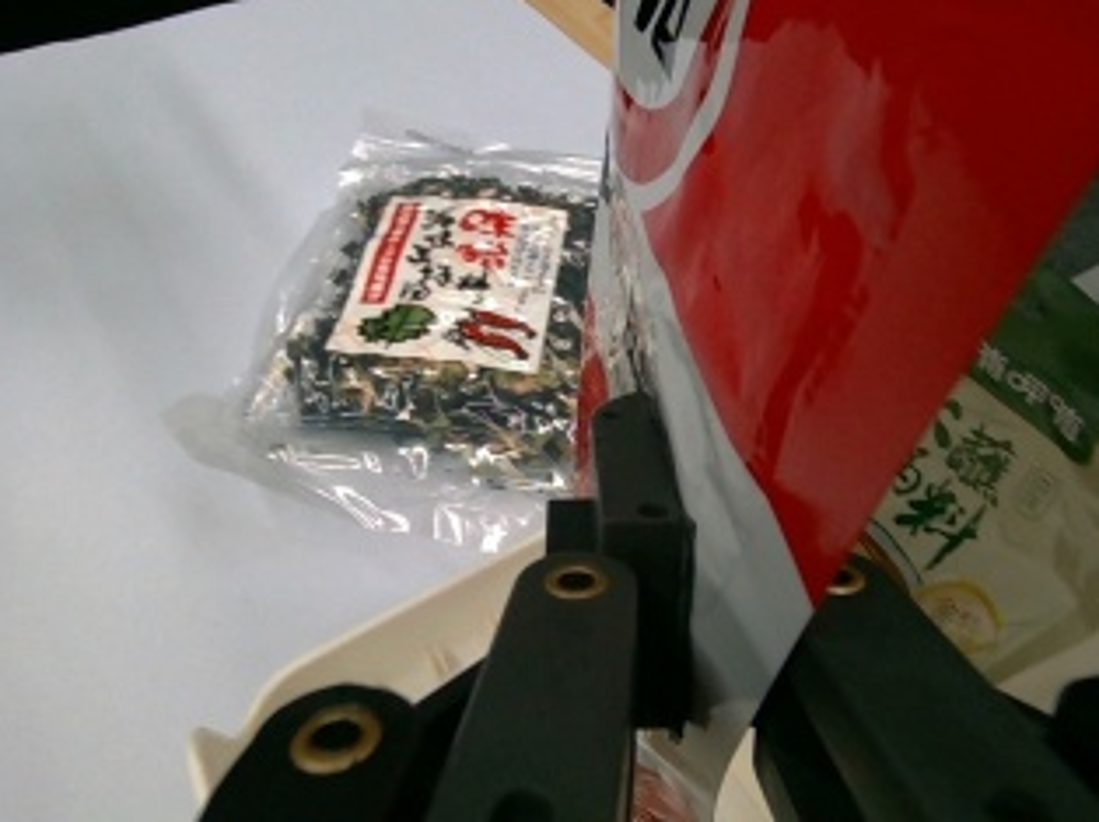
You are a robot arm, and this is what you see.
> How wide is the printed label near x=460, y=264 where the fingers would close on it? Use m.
Somewhere near 0.098 meters.
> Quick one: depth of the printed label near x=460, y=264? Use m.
Roughly 0.390 meters from the viewpoint.
